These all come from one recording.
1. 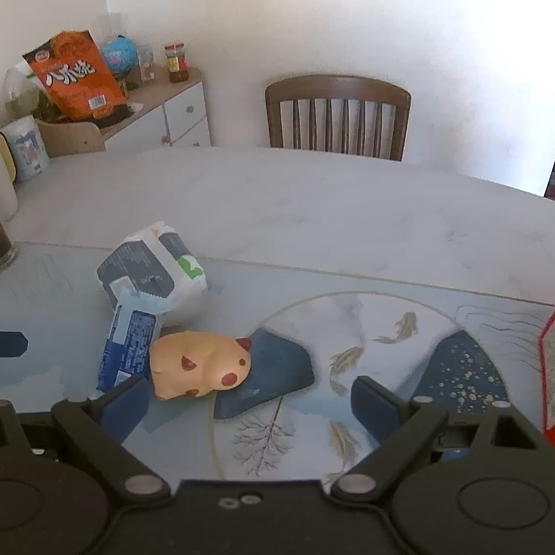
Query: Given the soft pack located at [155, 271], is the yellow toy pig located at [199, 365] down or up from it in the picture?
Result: down
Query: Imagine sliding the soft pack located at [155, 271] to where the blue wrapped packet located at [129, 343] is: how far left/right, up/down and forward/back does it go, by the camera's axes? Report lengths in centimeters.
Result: 1.0 to the left, 5.9 down, 4.5 back
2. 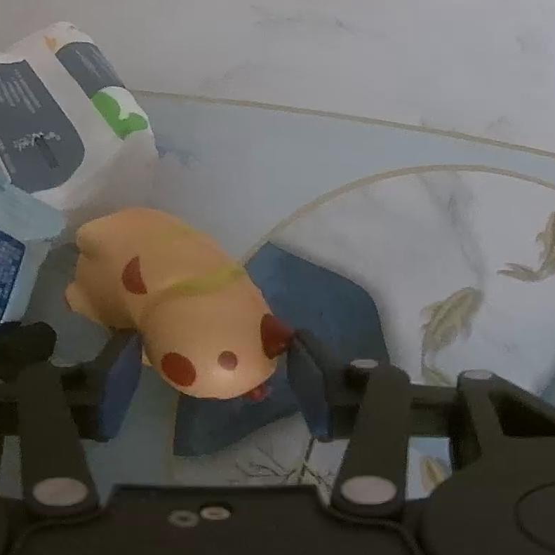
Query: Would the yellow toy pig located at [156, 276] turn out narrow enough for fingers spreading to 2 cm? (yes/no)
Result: no
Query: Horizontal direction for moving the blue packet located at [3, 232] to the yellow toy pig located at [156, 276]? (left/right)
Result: right
